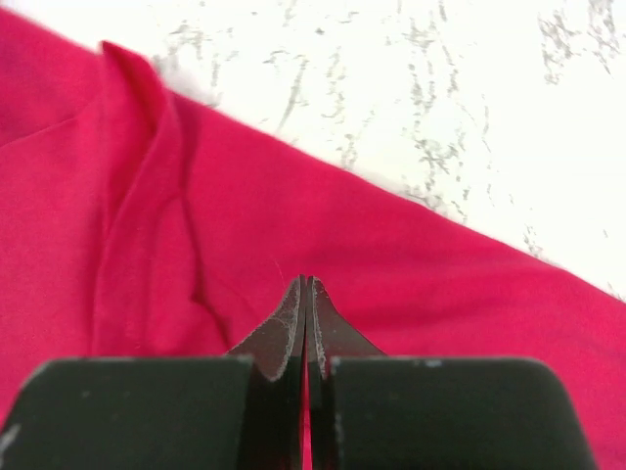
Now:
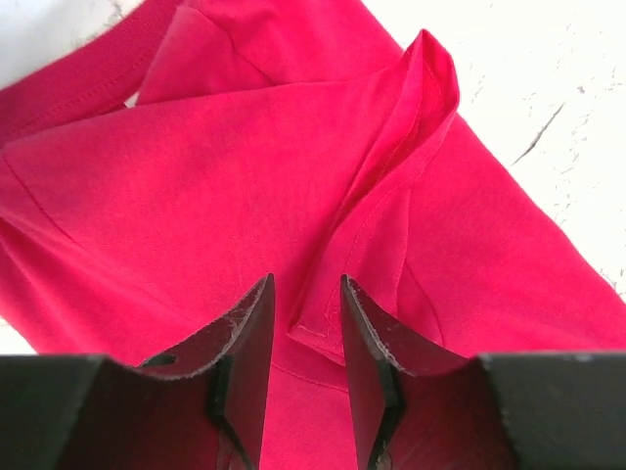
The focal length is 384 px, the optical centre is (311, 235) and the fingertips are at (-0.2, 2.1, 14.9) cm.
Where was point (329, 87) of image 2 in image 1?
[52, 132]
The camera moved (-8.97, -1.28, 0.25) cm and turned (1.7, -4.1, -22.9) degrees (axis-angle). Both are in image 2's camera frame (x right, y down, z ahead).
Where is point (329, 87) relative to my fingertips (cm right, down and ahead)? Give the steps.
In image 1: (52, 132)
Lens distortion: small
With the camera's turn undone = (52, 132) rotated by (-1.7, 4.1, 22.9) degrees = (146, 65)
Shift in x = 146 - 329 = -183 px
Pixels from centre = 146 - 311 = -165 px
Depth = (focal length * move right - pixels from centre * move ahead) / shift = (384 * (-8.97) - (-165) * 0.25) / (-183) = (-3444.48 - (-41.25)) / (-183) = -3403.23 / (-183) = 18.6 cm
Right of the camera = (x - centre x) * depth / focal length = (329 - 311) * 18.6 / 384 = 0.9 cm
Down from the camera = (y - centre y) * depth / focal length = (87 - 235) * 18.6 / 384 = -7.2 cm
From the fingertips = (right, down, depth) - fingertips = (0.9, -7.2, 18.6) - (-0.2, 2.1, 14.9) = (1.1, -9.3, 3.7) cm
If I closed now, would that point be between the fingertips? no
